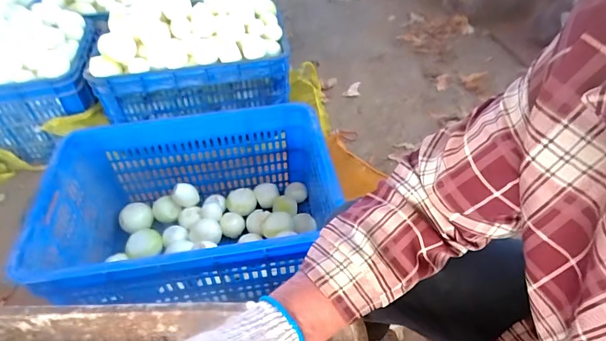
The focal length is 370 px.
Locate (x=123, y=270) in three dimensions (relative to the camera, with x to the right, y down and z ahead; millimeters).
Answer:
(-278, 154, 569)

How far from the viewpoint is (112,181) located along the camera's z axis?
0.919 meters

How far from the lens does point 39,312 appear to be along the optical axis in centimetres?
50.7

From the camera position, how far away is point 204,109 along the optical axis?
1142 millimetres

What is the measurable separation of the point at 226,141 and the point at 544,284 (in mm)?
746

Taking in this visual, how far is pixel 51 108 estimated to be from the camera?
1.048m

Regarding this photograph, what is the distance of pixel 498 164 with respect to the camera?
0.268 meters

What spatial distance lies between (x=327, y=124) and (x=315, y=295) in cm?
101.3

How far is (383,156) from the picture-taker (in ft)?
3.851

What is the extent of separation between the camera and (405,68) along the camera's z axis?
1.544m

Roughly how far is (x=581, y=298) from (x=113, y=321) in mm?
533

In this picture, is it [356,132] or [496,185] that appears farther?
[356,132]

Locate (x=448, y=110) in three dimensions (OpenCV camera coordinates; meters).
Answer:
(0.517, -0.214, 1.351)

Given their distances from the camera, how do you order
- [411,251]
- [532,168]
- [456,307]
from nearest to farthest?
[532,168], [411,251], [456,307]

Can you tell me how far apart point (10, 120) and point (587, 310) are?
1.296 metres

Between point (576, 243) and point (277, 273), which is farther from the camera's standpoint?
point (277, 273)

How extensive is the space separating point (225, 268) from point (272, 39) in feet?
2.666

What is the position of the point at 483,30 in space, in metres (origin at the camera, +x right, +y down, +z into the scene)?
(0.824, -0.641, 1.754)

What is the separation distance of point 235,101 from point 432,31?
1.084 metres

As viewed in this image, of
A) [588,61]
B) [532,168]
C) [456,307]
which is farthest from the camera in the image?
[456,307]

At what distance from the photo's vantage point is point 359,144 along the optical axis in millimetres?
1197

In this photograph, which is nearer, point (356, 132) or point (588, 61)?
point (588, 61)

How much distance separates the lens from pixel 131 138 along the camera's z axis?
84.8 cm
